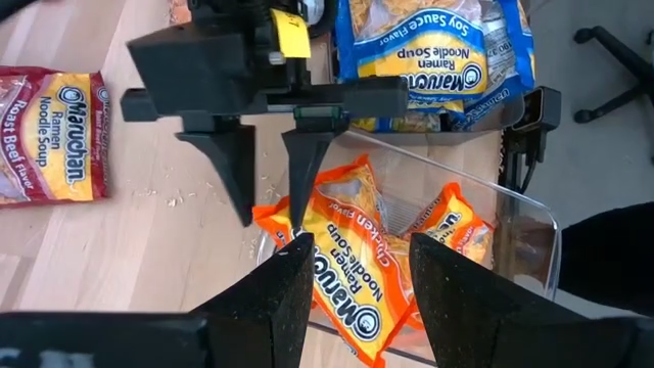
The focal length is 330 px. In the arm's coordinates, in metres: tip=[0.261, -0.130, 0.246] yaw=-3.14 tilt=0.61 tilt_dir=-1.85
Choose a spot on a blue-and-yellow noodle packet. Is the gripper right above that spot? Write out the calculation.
Blue-and-yellow noodle packet: at (410, 39)
Going straight down, the gripper lands at: (295, 259)
Gap right in the image ≈ 0.076 m
Gap up in the image ≈ 0.172 m
Image right, in the arm's axes = (cos(yaw), sin(yaw)) = (cos(-3.14), sin(-3.14)) = (-1.000, -0.002)
Image up, in the arm's axes = (-sin(yaw), cos(yaw)) = (0.002, -1.000)
Move = gap right · image right + gap up · image up = 0.076 · (-1.000, -0.002) + 0.172 · (0.002, -1.000) = (-0.076, -0.172) m
Target = tip + move = (0.261, -0.130) + (-0.076, -0.172) = (0.185, -0.302) m
Distance to move = √((-0.076)² + (-0.172)²) = 0.188 m
Lined up (within 0.02 m)? 0.188 ≥ 0.02, so no
